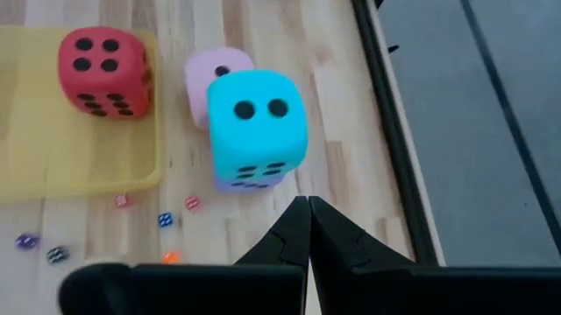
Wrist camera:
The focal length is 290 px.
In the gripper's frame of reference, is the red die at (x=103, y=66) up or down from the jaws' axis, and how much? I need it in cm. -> Up by 4.1cm.
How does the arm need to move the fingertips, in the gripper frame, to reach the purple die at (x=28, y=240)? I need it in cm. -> Left by 28.3cm, down by 13.4cm, forward by 15.7cm.
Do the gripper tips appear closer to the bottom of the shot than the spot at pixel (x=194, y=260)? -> No.
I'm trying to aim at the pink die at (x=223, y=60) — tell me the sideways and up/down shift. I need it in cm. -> Left by 7.9cm, up by 4.5cm.
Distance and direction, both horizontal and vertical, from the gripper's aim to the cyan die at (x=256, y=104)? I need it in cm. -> Left by 3.1cm, up by 1.5cm.
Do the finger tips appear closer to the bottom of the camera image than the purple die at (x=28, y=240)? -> No.
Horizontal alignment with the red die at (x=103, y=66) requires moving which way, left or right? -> Left.
